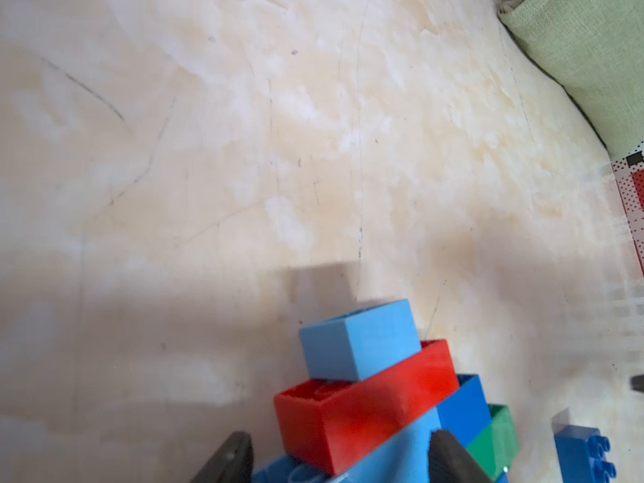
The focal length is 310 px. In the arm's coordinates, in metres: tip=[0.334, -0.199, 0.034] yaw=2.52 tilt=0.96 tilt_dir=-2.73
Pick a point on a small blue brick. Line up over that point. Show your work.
Small blue brick: at (360, 343)
Spot straight below the gripper: (339, 447)
Offset right in the picture ~ 0.004 m
Offset up in the picture ~ 0.029 m
Picture right, in the arm's axes = (cos(yaw), sin(yaw)) = (cos(2.52), sin(2.52)) = (-0.813, 0.582)
Picture up, in the arm's axes = (-sin(yaw), cos(yaw)) = (-0.582, -0.813)
Move = offset right * picture right + offset up * picture up = 0.004 * (-0.813, 0.582) + 0.029 * (-0.582, -0.813) = (-0.020, -0.021) m
Goal = tip + move = (0.334, -0.199) + (-0.020, -0.021) = (0.314, -0.220) m
Distance to move = sqrt((-0.020)**2 + (-0.021)**2) = 0.029 m
Lined up to begin with (within 0.02 m)? 0.029 >= 0.02, so no
